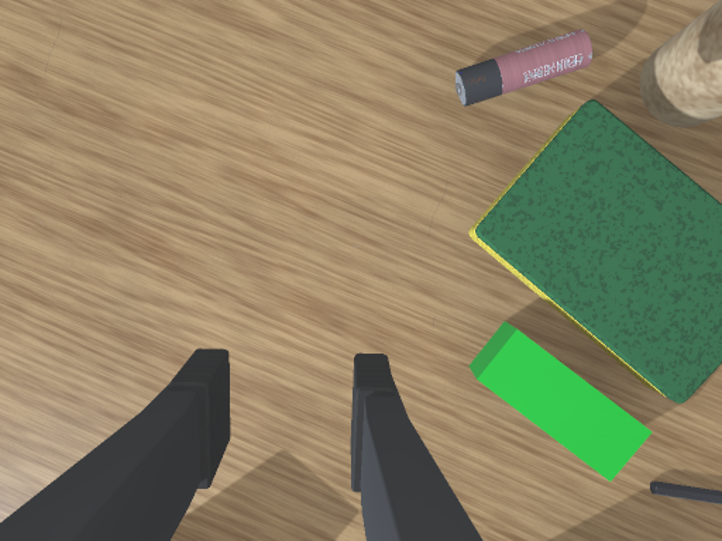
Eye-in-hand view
**Question:** Is the battery located at (523, 66) less than 400mm away from where the picture was taken?
**Answer:** yes

**Question:** Guess how far the sponge located at (616, 248) is from the lens. In mm, please. No need to be exact.
**Answer:** ~184mm

**Question:** is the block located at (559, 400) closer than 100mm to the camera
**Answer:** no

**Question:** For the surface at (198, 317) and the surface at (666, 197), which is farther from the camera?
**Answer:** the surface at (198, 317)

